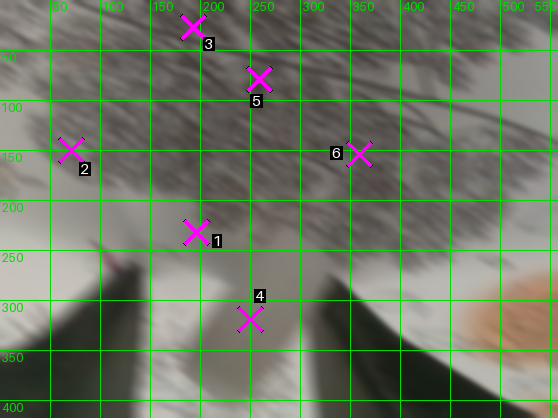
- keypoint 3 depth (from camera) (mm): 118
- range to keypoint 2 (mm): 133
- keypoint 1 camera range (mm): 146
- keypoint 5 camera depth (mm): 124
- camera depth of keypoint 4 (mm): 135
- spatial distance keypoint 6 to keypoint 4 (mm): 35
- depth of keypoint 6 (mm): 135
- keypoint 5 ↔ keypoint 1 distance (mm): 36
